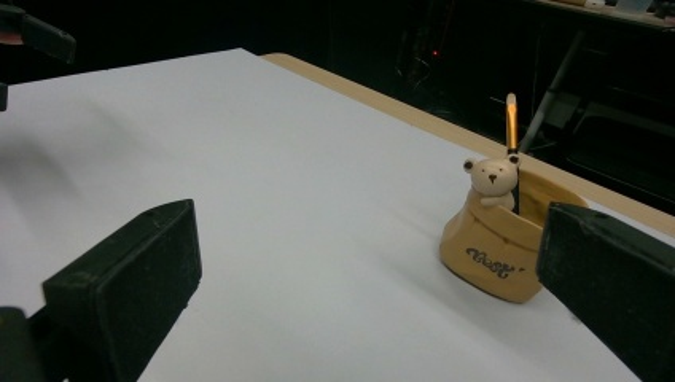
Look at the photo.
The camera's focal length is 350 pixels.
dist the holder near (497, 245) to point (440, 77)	188 cm
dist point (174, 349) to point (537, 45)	183 cm
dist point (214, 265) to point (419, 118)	40 cm
